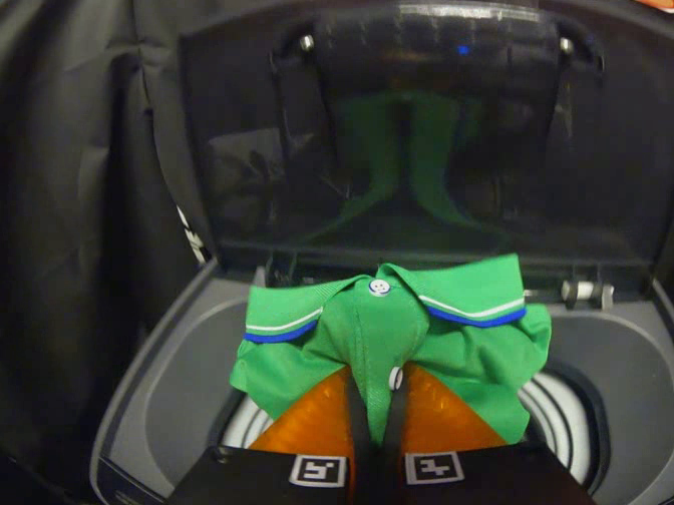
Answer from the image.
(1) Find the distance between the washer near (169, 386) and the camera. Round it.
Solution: 18 centimeters
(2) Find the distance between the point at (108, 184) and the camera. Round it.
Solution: 54 centimeters
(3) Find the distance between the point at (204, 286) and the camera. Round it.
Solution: 25 centimeters
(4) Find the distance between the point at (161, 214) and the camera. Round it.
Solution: 66 centimeters
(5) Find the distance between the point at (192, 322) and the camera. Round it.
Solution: 21 centimeters
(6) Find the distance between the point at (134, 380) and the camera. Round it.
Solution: 17 centimeters
